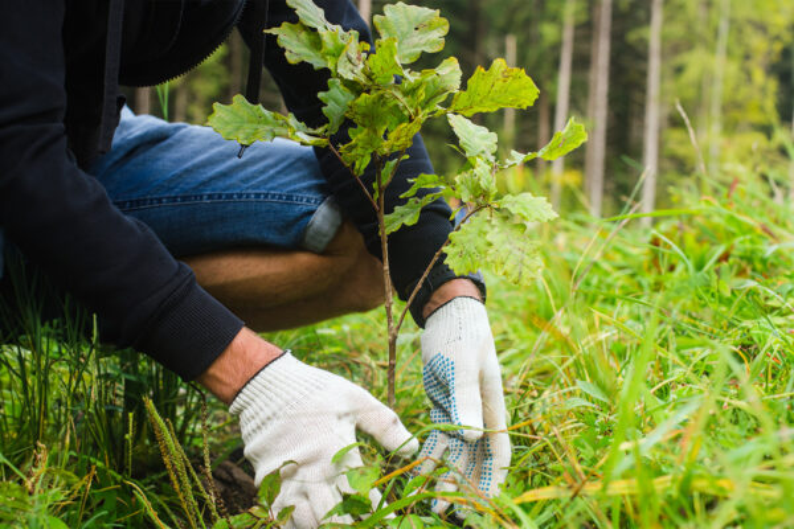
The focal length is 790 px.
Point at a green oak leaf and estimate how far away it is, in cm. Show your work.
Pixel: (260, 124)
Opposite edges: (209, 115), (327, 140)
Size in the image = sqrt((327 - 209)^2 + (140 - 115)^2) = 121 px
Actual size ≈ 10.6 cm
Depth = focal length * actual size / size in the image = 790 * 10.6 / 121 = 69.2 cm
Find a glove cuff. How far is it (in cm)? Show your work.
Pixel: (274, 392)
Opposite edges: (240, 418), (308, 365)
Size in the image = sqrt((308 - 240)^2 + (418 - 365)^2) = 86 px
Actual size ≈ 8.5 cm
Depth = focal length * actual size / size in the image = 790 * 8.5 / 86 = 78.1 cm
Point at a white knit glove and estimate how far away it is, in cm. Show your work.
Pixel: (465, 398)
Opposite edges: (457, 298), (470, 488)
Size in the image = sqrt((470 - 457)^2 + (488 - 298)^2) = 190 px
Actual size ≈ 20.7 cm
Depth = focal length * actual size / size in the image = 790 * 20.7 / 190 = 86.1 cm
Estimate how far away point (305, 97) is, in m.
1.036
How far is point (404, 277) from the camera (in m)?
0.951
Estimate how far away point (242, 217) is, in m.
1.028
